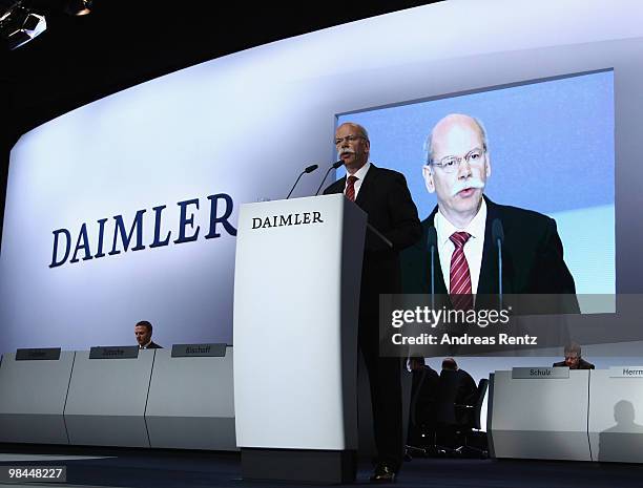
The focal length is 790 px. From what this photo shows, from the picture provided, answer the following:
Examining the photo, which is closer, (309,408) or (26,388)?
(309,408)

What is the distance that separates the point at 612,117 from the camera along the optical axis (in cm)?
613

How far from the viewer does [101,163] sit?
8969mm

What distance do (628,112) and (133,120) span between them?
5213mm

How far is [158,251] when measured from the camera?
8.32 metres

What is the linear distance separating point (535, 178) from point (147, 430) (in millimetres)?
3545

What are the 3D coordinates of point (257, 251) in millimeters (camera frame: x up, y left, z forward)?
(-24, 207, 2559)

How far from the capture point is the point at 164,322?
8148 millimetres

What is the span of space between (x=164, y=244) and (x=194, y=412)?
3.67 m

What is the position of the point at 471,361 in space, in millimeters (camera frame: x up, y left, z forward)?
(-1009, -1284, 6734)

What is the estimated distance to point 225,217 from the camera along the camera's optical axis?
7.88 metres

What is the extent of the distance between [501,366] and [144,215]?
412cm

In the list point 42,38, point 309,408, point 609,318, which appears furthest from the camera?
point 42,38

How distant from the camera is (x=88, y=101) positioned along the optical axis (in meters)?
9.39

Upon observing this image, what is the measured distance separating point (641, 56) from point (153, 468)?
5000 millimetres

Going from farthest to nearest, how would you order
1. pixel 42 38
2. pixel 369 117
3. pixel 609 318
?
pixel 42 38 → pixel 369 117 → pixel 609 318

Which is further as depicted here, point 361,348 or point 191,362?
point 191,362

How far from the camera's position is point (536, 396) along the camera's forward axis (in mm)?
4984

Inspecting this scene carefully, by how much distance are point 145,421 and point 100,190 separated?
177 inches

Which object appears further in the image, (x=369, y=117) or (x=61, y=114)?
(x=61, y=114)

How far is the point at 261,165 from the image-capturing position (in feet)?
25.7

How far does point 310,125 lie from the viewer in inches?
299

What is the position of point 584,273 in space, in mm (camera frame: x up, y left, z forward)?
(-225, -2016, 6016)
